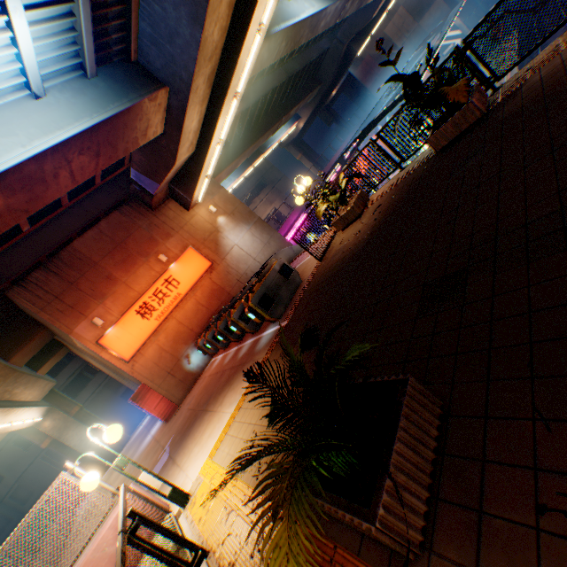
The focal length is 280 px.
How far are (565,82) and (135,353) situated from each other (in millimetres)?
15485

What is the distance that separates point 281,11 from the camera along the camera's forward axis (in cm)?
1545

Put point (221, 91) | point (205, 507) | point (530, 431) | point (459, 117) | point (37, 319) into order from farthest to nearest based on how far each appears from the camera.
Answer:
1. point (37, 319)
2. point (221, 91)
3. point (459, 117)
4. point (205, 507)
5. point (530, 431)

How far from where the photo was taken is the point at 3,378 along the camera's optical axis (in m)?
12.5

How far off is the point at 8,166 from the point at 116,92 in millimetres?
4035

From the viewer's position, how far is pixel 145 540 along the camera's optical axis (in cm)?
357

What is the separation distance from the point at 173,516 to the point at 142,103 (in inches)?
447

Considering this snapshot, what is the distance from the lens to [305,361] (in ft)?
16.8

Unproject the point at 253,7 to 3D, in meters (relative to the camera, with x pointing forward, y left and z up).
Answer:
(8.35, 0.87, 8.13)

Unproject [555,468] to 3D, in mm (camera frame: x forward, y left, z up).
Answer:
(1561, -1500, -1017)

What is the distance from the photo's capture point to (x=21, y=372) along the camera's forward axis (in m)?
13.6

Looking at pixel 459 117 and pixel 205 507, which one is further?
pixel 459 117

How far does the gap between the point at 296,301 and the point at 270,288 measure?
976 millimetres

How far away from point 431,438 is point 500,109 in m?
6.18

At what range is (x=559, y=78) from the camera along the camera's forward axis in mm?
4254

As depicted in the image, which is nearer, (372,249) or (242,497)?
(242,497)

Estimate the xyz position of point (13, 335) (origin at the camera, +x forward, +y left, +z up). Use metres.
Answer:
(14.27, 13.58, -2.61)

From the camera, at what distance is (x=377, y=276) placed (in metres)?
4.95

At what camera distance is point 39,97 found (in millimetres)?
7652

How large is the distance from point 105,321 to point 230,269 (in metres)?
6.94

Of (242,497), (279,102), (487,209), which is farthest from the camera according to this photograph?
(279,102)

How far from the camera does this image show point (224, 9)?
821cm

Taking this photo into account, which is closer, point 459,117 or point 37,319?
point 459,117
